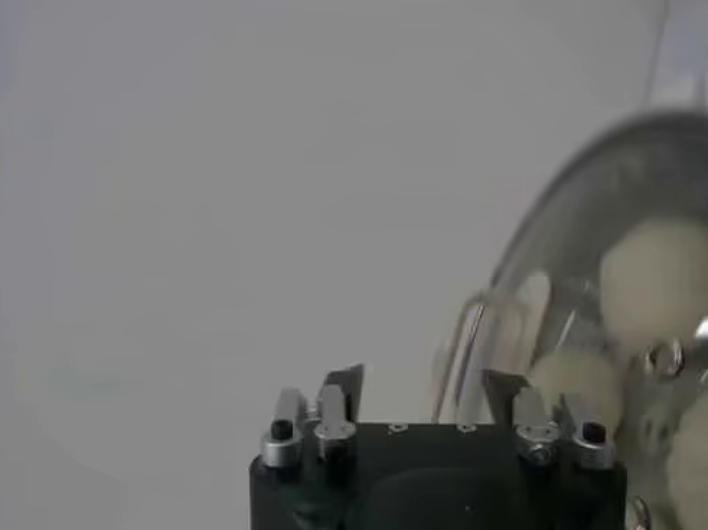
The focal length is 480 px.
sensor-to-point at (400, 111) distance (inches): 22.5
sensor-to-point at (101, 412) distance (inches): 19.4
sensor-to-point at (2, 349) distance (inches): 19.3
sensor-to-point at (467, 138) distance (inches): 23.0
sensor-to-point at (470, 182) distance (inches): 22.7
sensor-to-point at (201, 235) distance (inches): 20.5
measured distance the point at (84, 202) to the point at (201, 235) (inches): 4.7
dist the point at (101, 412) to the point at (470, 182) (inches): 18.7
